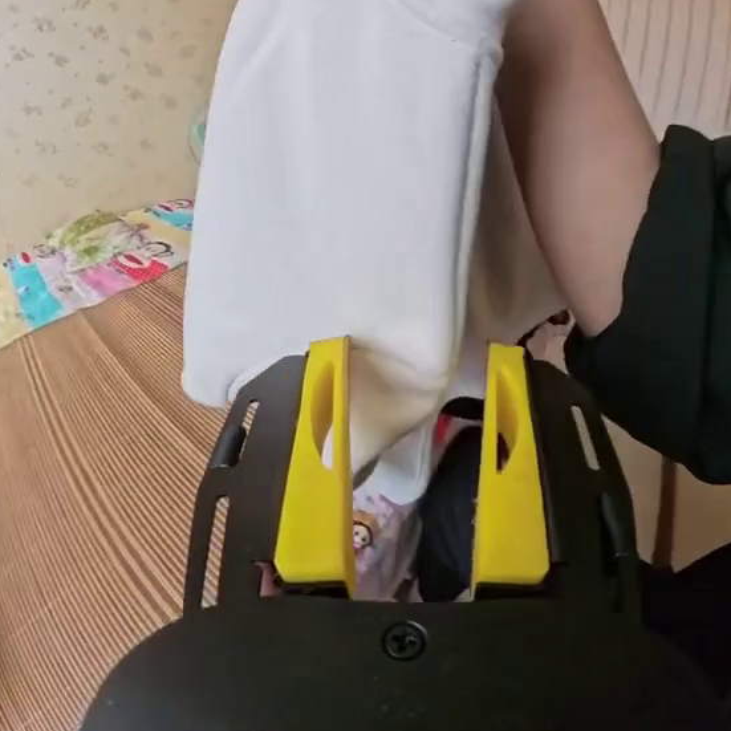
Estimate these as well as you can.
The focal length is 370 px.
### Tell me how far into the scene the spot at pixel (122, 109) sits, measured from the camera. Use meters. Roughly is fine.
Looks like 1.17 meters.

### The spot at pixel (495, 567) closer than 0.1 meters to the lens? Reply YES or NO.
YES.

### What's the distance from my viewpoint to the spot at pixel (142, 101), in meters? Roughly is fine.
1.22 meters or so.

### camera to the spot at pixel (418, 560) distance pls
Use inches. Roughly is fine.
About 21 inches from the camera.

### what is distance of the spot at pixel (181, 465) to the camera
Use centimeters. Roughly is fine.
It's 49 centimeters away.

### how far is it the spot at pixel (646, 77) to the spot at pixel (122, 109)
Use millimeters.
Approximately 2638 millimeters.

